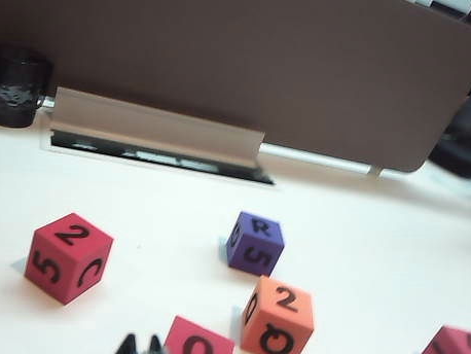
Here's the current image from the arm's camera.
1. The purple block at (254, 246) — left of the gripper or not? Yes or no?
no
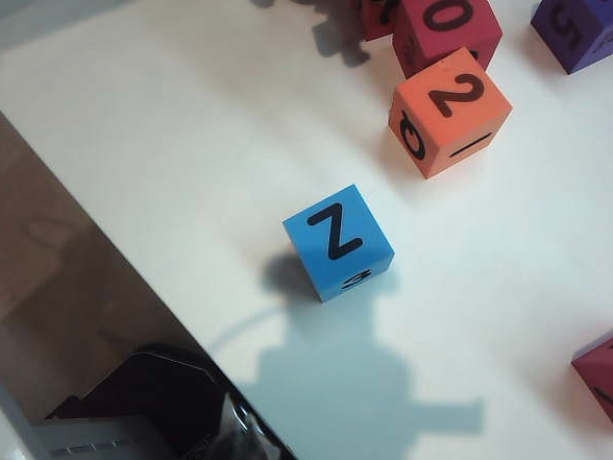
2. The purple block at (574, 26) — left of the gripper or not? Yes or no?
no
